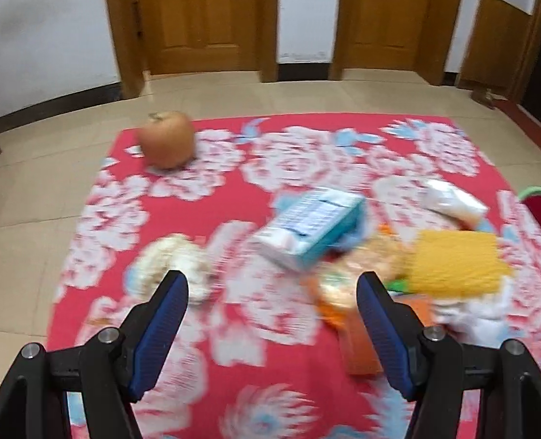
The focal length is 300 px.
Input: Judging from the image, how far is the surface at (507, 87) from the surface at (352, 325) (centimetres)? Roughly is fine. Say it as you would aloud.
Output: Three hundred two centimetres
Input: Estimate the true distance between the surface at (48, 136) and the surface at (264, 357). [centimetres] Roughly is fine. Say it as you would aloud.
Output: One hundred eighty-seven centimetres
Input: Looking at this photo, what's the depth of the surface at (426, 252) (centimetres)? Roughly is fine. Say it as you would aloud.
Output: Twenty-one centimetres
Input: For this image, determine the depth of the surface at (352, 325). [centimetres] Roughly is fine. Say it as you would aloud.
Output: Eighteen centimetres
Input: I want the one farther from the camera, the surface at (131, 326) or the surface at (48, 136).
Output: The surface at (48, 136)
